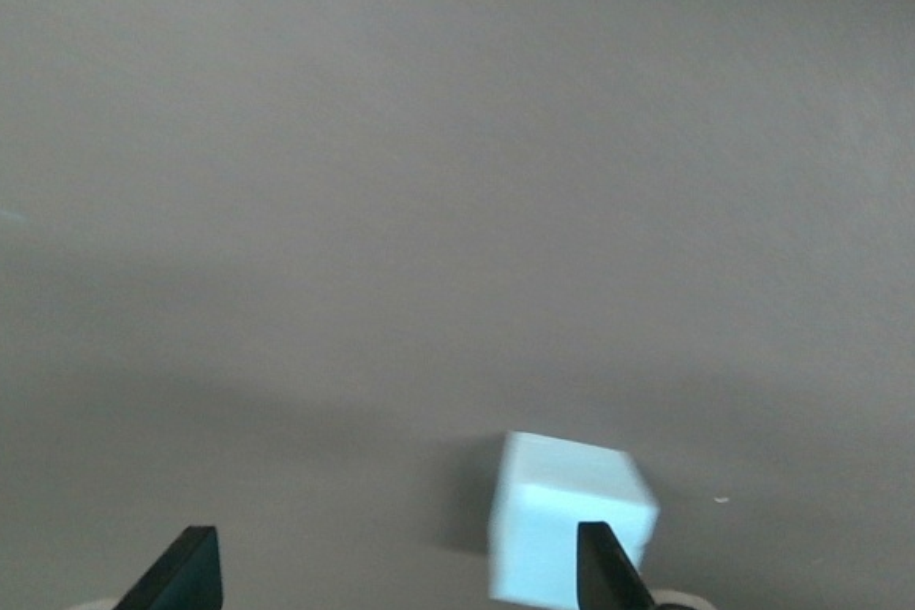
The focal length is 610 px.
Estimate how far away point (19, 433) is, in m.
0.353
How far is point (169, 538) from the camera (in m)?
0.357
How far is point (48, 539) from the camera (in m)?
0.365
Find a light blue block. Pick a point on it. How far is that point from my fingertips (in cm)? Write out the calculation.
Where the fingertips would meet: pixel (401, 563), depth ≈ 16.4 cm
Light blue block: pixel (555, 484), depth ≈ 26.9 cm
Forward = object depth - fingertip depth = 26.9 - 16.4 = 10.5 cm
Right of the fingertips ≈ 6.1 cm
Down from the fingertips ≈ 0.4 cm
Total distance = sqrt(forward^2 + right^2 + down^2) = sqrt(10.5^2 + 6.1^2 + 0.4^2) = 12.1 cm
